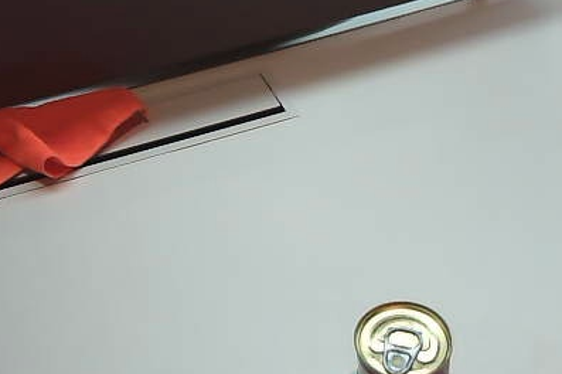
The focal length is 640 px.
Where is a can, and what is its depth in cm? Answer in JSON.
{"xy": [401, 339], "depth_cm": 36.7}
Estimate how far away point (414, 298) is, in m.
0.481
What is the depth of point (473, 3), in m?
0.846
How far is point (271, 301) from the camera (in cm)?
49.6
